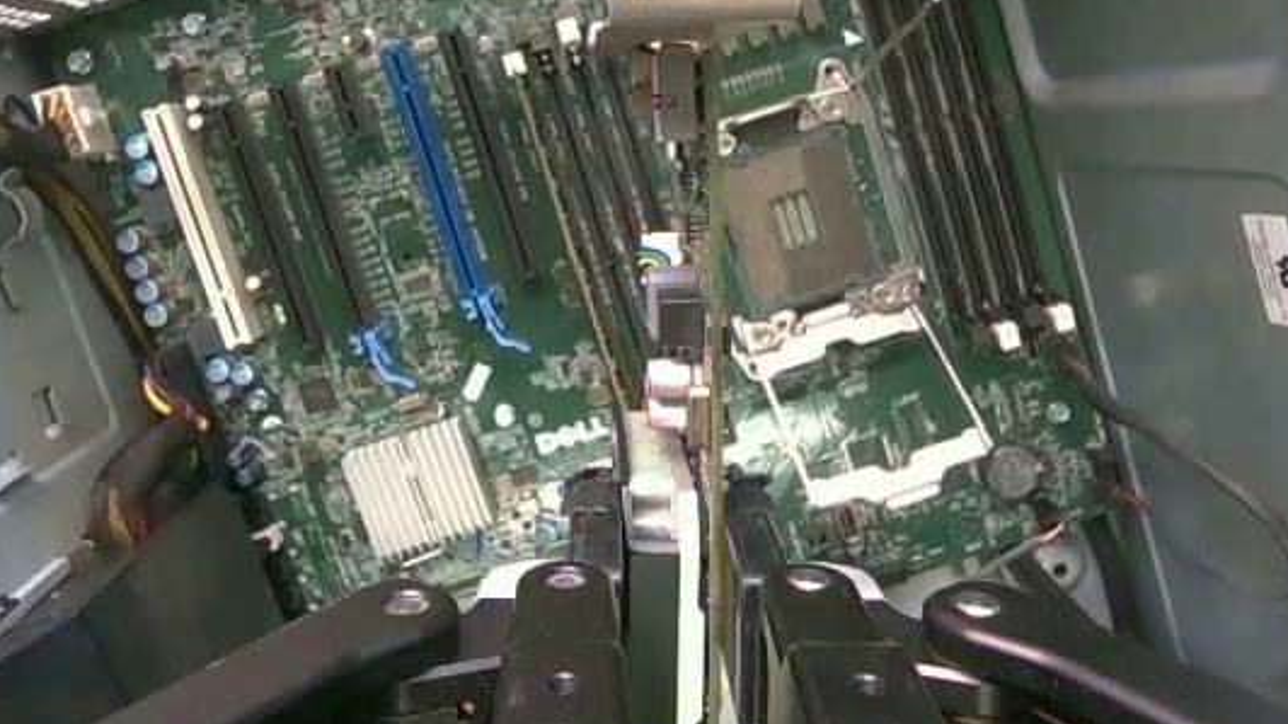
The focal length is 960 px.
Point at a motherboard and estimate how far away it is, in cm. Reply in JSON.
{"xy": [395, 192], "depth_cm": 33.5}
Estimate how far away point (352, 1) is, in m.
0.329
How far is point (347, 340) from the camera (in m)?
0.339
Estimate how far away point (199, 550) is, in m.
0.289
